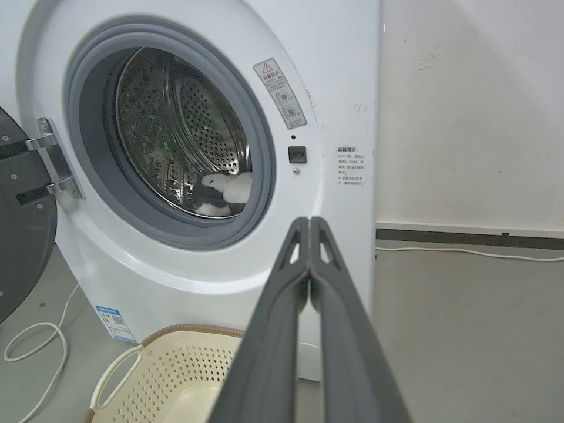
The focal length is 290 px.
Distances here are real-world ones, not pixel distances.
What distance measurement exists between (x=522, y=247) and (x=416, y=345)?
473mm

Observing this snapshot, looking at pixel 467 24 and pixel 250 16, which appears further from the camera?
pixel 467 24

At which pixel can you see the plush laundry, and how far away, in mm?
(222, 192), 544 mm

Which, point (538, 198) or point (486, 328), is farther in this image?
point (538, 198)

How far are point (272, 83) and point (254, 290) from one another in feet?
1.002

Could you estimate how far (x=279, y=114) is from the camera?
0.371m

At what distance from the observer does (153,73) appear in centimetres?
48.4

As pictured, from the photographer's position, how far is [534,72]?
2.090 ft

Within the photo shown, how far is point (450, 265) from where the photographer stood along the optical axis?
2.587ft

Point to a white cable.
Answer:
[493,255]

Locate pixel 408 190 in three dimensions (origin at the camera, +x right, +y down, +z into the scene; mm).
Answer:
(376, -66, 835)

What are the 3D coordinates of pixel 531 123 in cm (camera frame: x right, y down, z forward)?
(62.2, -22.3, 67.6)

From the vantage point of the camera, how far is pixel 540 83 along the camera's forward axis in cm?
64.1

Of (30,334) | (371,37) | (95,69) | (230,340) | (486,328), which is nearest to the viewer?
(371,37)

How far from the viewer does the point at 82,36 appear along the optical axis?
1.359 ft

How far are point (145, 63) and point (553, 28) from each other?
0.832 meters

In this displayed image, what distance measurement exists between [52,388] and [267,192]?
70.0cm

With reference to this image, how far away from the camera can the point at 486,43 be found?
2.129 feet

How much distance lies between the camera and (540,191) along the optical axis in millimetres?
720
